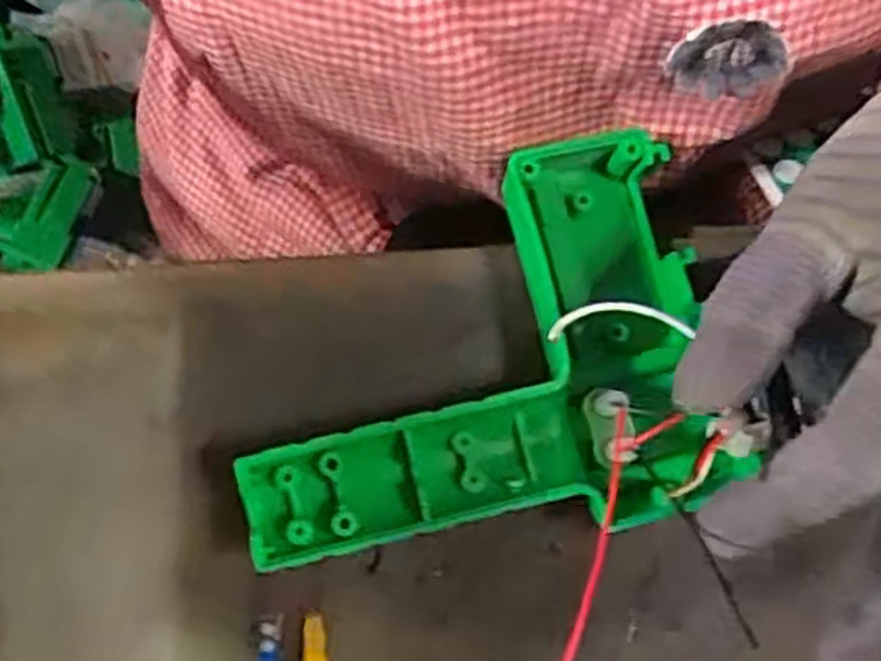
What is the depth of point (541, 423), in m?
0.271
